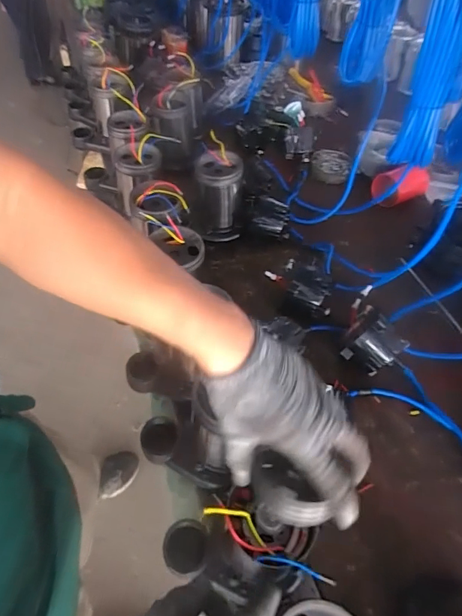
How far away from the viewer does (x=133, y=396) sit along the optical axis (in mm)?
1436

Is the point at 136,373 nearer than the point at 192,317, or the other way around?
the point at 192,317

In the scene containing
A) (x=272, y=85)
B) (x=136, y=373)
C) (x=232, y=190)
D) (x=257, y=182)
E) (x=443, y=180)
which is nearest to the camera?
(x=136, y=373)

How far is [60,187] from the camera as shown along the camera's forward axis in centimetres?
34.7

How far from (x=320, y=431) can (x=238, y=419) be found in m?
0.067

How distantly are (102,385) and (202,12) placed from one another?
4.143ft

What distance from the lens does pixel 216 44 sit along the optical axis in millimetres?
1278

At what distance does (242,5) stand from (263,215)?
0.849 m

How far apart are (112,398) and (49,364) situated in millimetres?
250

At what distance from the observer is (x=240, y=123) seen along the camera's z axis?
102.4cm

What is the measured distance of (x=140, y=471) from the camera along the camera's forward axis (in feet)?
4.523

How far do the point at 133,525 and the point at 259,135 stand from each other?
1164 mm

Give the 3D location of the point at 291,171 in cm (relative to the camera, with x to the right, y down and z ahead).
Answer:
(14.6, -34.2, 102.4)

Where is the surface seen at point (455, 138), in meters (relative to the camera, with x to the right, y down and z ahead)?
(0.312, -0.239, 0.588)

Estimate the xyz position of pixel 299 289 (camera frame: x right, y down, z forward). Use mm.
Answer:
(110, -34, 703)

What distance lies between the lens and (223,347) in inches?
13.83

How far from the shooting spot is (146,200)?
0.698m

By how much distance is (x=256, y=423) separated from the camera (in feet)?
1.153

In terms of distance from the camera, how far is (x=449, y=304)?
78.1 cm

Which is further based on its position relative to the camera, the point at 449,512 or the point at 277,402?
the point at 449,512

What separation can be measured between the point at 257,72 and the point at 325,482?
1237mm

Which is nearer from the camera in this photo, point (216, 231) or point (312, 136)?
point (216, 231)

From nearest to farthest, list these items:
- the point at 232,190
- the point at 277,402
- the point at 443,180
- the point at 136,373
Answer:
the point at 277,402, the point at 136,373, the point at 232,190, the point at 443,180
